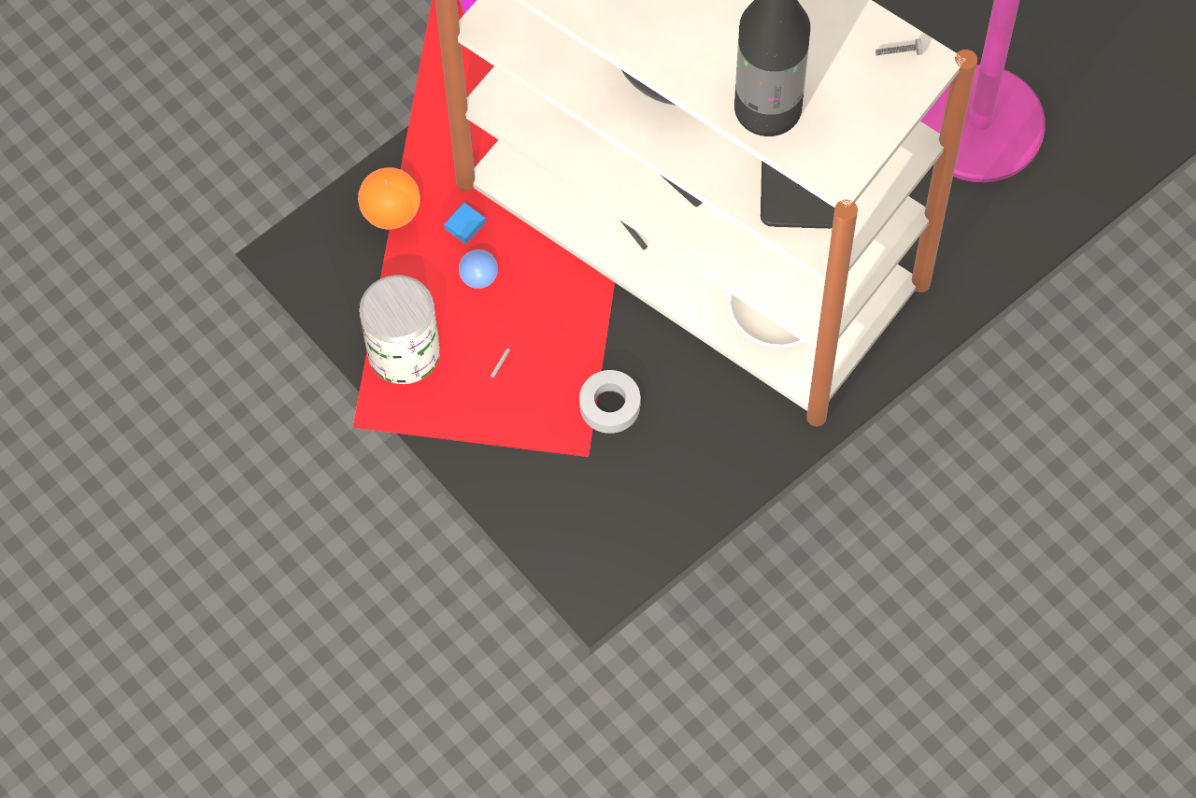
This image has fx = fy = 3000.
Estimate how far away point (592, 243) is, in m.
3.103
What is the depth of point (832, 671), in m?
3.846
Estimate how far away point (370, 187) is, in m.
3.081
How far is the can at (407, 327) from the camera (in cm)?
295.9
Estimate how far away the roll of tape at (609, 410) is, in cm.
314.3
